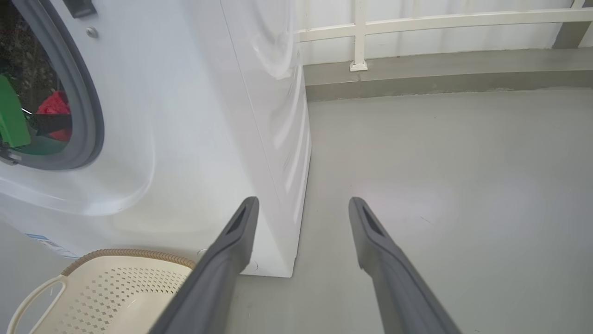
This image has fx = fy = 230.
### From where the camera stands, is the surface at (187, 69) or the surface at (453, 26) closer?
The surface at (187, 69)

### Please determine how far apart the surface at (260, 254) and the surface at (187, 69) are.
Around 30 centimetres

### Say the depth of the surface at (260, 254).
Around 38 centimetres

